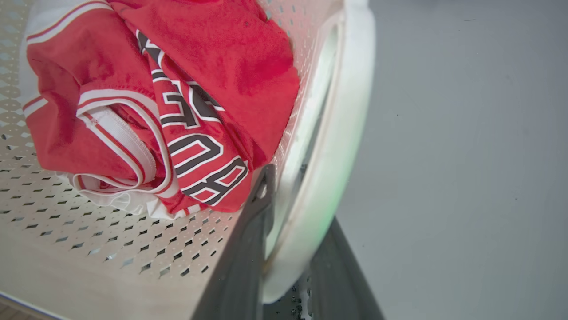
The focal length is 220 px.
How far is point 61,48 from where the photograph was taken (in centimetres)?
17.7

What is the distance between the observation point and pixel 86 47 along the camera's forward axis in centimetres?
18.3

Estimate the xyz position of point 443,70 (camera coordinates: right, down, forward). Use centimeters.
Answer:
(23.3, -12.6, 31.3)

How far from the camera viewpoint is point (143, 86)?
0.632 ft

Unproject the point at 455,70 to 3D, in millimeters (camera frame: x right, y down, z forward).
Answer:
(250, -127, 312)

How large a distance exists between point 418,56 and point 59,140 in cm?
43.2

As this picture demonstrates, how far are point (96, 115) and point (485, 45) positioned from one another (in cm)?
49.5

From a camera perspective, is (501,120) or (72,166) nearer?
(72,166)

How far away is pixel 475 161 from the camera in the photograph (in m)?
0.313

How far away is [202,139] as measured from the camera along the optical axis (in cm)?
18.3

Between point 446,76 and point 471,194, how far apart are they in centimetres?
17.6

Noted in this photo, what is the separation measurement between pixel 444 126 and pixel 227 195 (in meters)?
0.318

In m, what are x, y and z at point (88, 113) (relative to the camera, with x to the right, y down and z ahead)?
(-0.173, -0.040, 0.190)

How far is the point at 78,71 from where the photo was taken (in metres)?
0.186

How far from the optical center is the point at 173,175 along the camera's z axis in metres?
0.201

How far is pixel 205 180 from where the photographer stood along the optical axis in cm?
18.7

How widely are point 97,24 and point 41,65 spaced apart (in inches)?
2.48

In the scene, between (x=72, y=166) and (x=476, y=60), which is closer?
(x=72, y=166)

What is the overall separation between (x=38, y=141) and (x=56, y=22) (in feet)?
0.340

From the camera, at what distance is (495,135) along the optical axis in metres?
0.310
